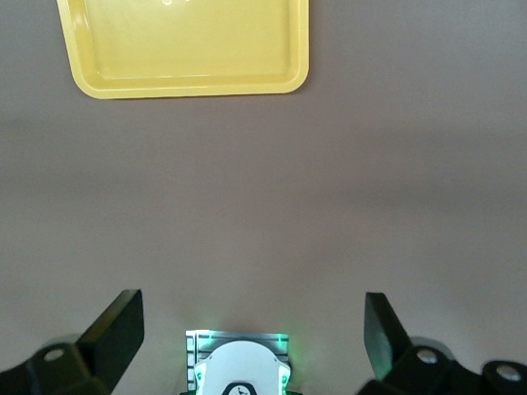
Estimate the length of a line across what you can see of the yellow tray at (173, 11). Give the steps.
True size ≈ 33.2 cm
Edges: (59, 13), (307, 13)
Size in pixels = 307 - 59 = 248 px
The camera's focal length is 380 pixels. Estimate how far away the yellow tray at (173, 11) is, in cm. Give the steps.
Depth = focal length * true size / size in pixels = 380 * 33.2 / 248 = 50.9 cm
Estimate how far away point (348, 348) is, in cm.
73.5
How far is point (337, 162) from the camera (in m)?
0.60
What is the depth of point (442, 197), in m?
0.63
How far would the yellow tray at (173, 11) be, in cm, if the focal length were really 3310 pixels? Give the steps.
Depth = focal length * true size / size in pixels = 3310 * 33.2 / 248 = 443.1 cm
